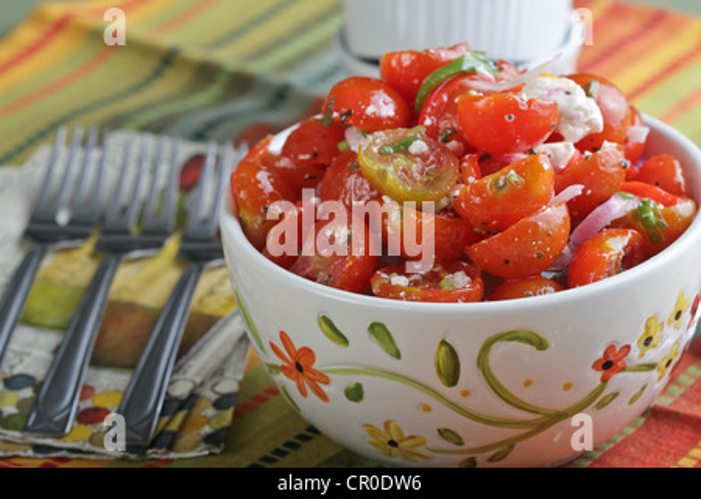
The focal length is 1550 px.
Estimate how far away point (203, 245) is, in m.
0.607
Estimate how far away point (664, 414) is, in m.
0.514
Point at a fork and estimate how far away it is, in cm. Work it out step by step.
Pixel: (176, 304)
Opposite edges: (133, 448), (226, 145)
Size in pixels = √((226 − 133)² + (448 − 145)²) = 317 px
Real size ≈ 11.1 cm
Depth = focal length × real size / size in pixels = 1550 × 11.1 / 317 = 54.3 cm
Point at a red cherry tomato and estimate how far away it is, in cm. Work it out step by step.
Pixel: (430, 284)
Opposite edges: (371, 283), (483, 283)
Size in pixels = 483 − 371 = 112 px
Real size ≈ 3.2 cm
Depth = focal length × real size / size in pixels = 1550 × 3.2 / 112 = 44.3 cm
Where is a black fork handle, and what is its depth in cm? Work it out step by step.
Pixel: (158, 362)
Opposite edges: (128, 445), (193, 262)
Size in pixels = √((193 − 128)² + (445 − 262)²) = 194 px
Real size ≈ 6.6 cm
Depth = focal length × real size / size in pixels = 1550 × 6.6 / 194 = 52.7 cm
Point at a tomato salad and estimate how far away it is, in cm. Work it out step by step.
Pixel: (468, 181)
Opposite edges: (231, 181), (683, 181)
Size in pixels = 683 − 231 = 452 px
Real size ≈ 13.5 cm
Depth = focal length × real size / size in pixels = 1550 × 13.5 / 452 = 46.3 cm
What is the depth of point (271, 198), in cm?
48.1
